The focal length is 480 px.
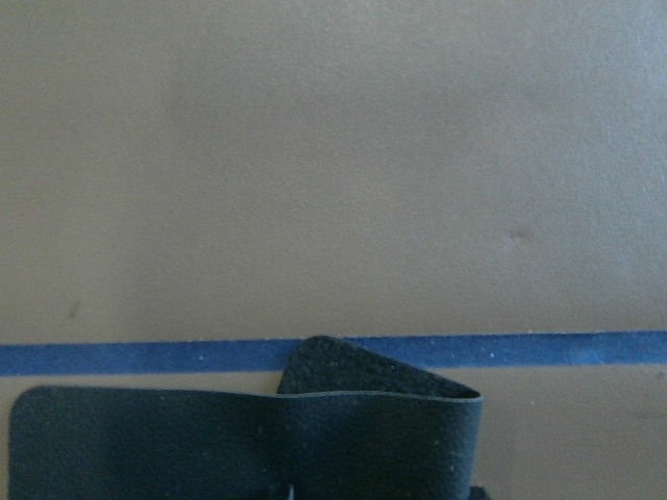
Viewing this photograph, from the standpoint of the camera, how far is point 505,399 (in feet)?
0.484

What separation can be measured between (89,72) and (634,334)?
7.49 inches

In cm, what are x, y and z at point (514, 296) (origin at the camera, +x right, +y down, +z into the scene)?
(5.5, 1.5, 14.9)

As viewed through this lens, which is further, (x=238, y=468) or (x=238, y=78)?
(x=238, y=78)

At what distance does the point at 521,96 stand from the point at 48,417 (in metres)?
0.172

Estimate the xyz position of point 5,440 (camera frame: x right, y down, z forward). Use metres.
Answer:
(-0.104, 0.061, 0.151)

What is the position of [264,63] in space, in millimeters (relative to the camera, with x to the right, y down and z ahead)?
(-22, -59, 153)

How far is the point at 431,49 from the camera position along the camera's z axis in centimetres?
15.2

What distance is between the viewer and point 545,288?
148 mm

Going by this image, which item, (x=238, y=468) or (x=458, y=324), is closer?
(x=238, y=468)

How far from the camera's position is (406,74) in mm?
152

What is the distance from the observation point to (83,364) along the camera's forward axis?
0.151 m

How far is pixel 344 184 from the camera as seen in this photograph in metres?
0.151

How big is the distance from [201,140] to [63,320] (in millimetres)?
72

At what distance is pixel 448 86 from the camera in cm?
15.2

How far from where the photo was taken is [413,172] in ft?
0.495

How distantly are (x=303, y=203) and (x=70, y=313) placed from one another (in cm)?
8.2

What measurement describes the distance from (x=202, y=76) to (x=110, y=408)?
104 millimetres

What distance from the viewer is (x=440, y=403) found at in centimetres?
12.9

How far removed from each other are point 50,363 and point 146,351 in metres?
0.031
